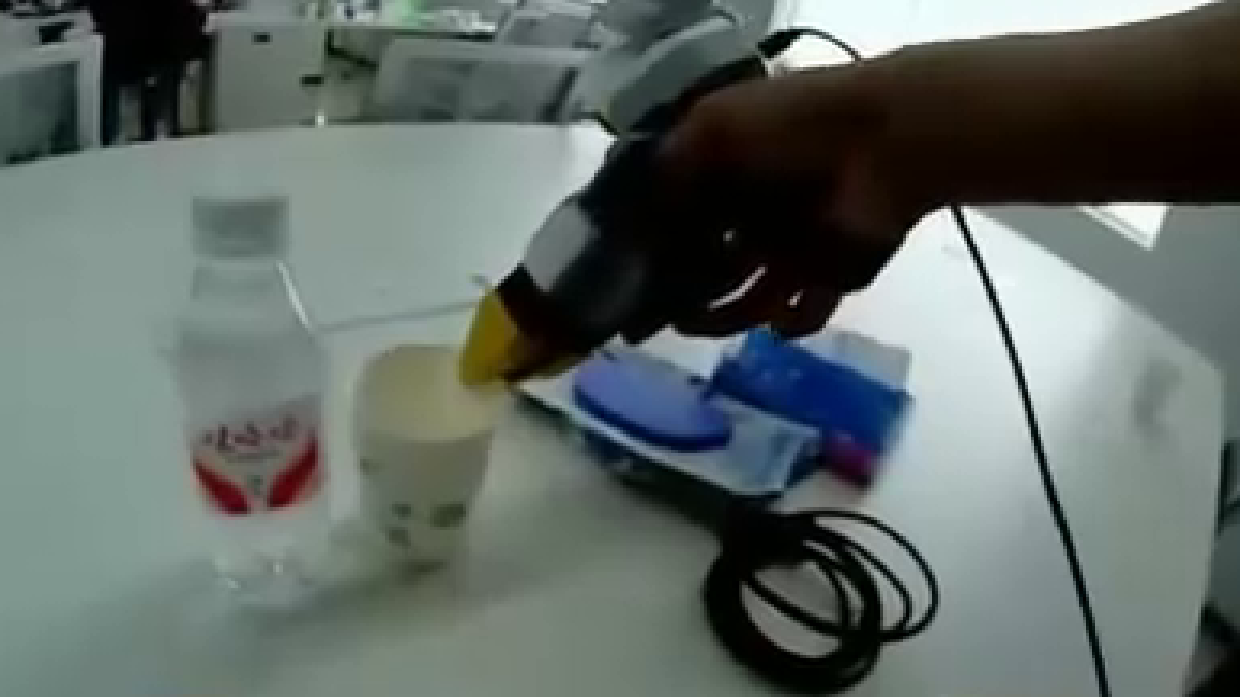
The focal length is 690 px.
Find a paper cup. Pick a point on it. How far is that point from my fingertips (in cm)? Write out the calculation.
Where the fingertips would meet: at (601, 656), depth ≈ 12.4 cm
Paper cup: at (422, 425), depth ≈ 26.5 cm
Ahead = object depth - fingertip depth = 26.5 - 12.4 = 14.1 cm
Right of the fingertips ≈ -7.4 cm
Down from the fingertips ≈ -3.7 cm
Distance = √(ahead² + right² + down²) = √(14.1² + (-7.4)² + (-3.7)²) = 16.3 cm
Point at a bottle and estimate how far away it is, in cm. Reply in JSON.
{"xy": [248, 354], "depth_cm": 19.5}
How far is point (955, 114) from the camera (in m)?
0.180
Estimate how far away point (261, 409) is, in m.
0.204
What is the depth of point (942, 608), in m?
0.341
